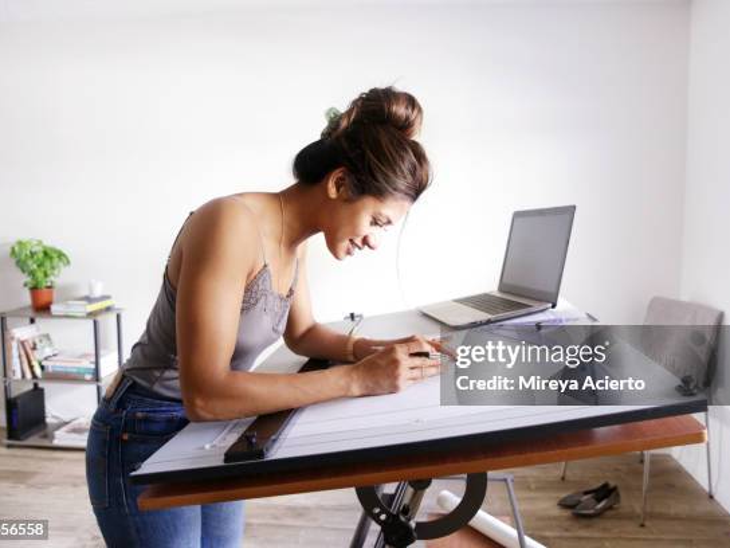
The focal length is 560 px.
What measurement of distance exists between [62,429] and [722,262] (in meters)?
3.24

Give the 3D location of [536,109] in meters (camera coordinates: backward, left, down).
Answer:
(-2.79, -0.85, -0.82)

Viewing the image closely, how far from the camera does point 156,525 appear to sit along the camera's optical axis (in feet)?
3.01

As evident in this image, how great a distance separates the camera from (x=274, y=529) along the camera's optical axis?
216 centimetres

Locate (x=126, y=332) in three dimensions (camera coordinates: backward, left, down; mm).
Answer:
(-3089, 1315, 322)

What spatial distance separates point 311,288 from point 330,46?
1.25 m

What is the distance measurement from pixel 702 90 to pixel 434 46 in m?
1.25

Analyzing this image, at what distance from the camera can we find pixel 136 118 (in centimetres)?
300

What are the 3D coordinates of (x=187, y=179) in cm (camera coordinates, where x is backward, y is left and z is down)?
(-299, 95, -51)

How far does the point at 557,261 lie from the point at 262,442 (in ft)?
4.08

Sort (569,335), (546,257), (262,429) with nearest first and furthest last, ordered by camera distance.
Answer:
(262,429)
(569,335)
(546,257)

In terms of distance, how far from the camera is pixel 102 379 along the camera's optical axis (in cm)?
289

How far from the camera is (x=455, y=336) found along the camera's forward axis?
1.30 meters

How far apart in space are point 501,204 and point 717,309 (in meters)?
1.05

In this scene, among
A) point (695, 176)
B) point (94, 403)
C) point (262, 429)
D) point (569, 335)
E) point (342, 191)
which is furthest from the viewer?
point (94, 403)

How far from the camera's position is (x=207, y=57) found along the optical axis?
2936 millimetres

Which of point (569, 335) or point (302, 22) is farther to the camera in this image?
point (302, 22)

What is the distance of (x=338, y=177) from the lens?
3.12 feet

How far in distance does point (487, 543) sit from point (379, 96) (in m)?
1.59

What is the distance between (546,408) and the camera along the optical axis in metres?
0.71

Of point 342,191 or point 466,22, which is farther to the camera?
point 466,22

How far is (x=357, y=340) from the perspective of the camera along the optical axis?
1146 millimetres
